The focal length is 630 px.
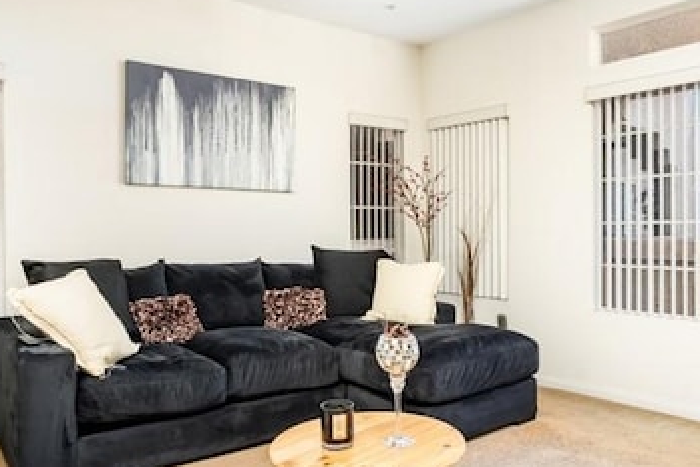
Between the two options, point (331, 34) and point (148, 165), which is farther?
point (331, 34)

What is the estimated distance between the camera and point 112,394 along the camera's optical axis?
2.91 metres

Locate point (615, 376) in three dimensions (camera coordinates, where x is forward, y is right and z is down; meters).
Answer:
(4.02, 1.78, 0.96)

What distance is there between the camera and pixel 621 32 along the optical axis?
4091 millimetres

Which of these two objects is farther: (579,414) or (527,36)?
(527,36)

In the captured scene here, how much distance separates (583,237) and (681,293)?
29.9 inches

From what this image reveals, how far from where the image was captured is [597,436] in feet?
10.9

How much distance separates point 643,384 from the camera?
386 centimetres

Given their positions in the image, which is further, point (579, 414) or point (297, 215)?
point (297, 215)

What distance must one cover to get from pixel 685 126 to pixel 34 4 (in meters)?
3.98

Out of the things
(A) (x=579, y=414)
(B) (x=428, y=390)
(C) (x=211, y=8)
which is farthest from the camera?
(C) (x=211, y=8)

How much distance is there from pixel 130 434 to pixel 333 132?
116 inches

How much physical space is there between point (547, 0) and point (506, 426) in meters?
2.98

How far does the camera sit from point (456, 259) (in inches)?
207

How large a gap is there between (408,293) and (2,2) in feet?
9.65

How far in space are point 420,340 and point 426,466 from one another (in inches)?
60.6

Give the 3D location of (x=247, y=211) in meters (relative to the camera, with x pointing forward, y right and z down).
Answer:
(4.74, -0.73, -0.16)

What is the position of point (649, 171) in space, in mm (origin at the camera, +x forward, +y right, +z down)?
(3885, 1945, -399)

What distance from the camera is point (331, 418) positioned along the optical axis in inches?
83.6

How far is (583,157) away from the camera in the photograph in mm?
4233

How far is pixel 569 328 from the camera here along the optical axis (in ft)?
14.2

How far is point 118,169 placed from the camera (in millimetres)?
4211

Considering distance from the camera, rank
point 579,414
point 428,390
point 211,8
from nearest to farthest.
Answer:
point 428,390, point 579,414, point 211,8
